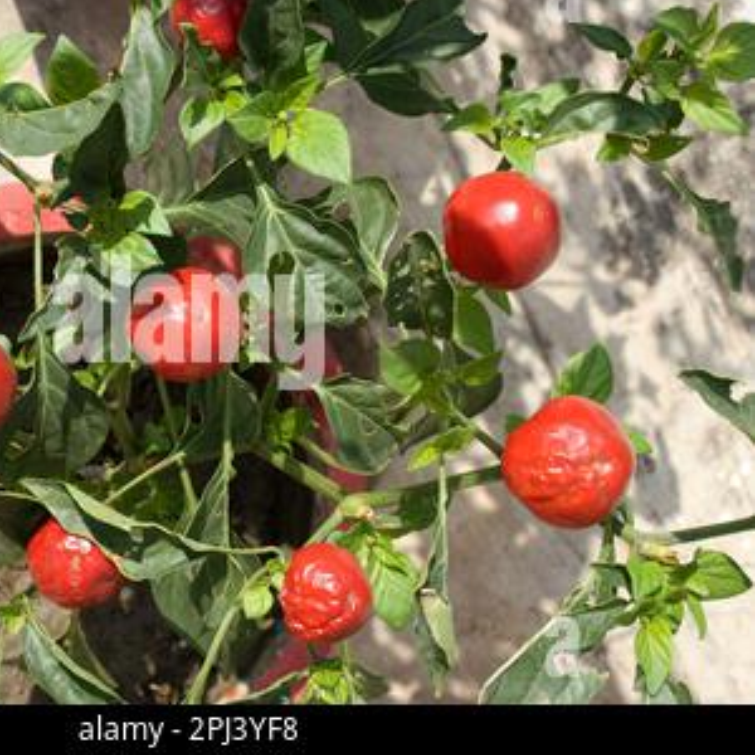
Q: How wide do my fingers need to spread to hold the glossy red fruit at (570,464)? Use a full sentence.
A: The width of the glossy red fruit at (570,464) is 1.8 inches.
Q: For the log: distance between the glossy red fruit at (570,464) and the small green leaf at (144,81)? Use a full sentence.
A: Taking depth into account, the glossy red fruit at (570,464) and the small green leaf at (144,81) are 8.0 inches apart.
